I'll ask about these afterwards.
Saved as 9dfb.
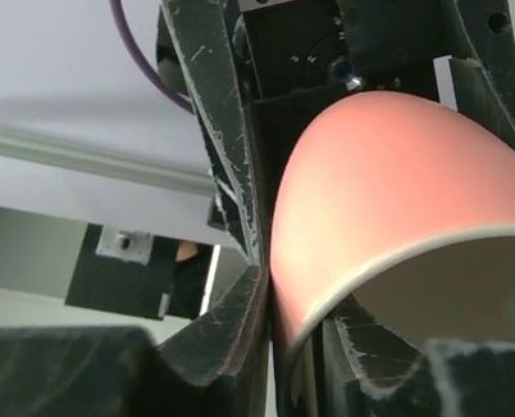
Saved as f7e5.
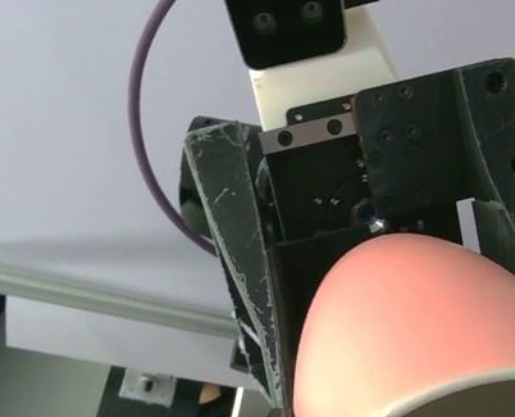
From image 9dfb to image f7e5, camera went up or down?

up

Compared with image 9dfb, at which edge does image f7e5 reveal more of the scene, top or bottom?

top

